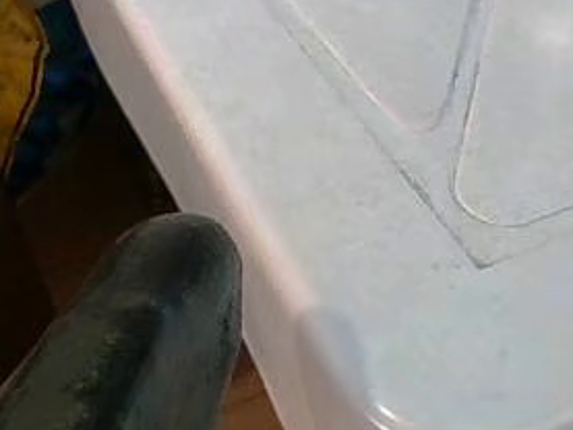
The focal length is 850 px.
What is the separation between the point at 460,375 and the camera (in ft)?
0.410

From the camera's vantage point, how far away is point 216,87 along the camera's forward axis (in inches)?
6.94

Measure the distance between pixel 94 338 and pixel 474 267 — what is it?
80mm

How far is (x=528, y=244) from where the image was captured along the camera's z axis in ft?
0.465

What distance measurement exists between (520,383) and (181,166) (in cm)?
9.6

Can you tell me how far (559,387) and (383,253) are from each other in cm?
3.7

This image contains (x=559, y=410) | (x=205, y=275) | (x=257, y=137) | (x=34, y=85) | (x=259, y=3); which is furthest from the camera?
(x=34, y=85)

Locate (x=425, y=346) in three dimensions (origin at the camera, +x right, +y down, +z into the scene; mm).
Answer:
(22, 20, 129)

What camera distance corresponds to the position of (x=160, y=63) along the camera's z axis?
189mm

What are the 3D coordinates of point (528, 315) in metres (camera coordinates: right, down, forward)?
(0.039, 0.016, 0.132)

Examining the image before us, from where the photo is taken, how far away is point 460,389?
0.123 meters

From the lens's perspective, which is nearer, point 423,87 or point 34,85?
point 423,87

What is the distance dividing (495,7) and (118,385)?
153 mm

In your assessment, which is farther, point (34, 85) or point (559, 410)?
point (34, 85)

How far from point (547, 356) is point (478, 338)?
1.1cm

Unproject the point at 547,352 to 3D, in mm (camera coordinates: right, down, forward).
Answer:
(40, 21, 127)

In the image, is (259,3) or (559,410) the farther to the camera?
(259,3)

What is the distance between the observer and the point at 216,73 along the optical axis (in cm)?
17.9

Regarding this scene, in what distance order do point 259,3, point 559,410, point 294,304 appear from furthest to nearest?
point 259,3 > point 294,304 > point 559,410

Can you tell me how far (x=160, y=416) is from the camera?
0.246 feet

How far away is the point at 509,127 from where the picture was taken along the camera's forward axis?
0.163 meters

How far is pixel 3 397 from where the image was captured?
70 millimetres

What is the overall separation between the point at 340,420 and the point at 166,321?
62 millimetres
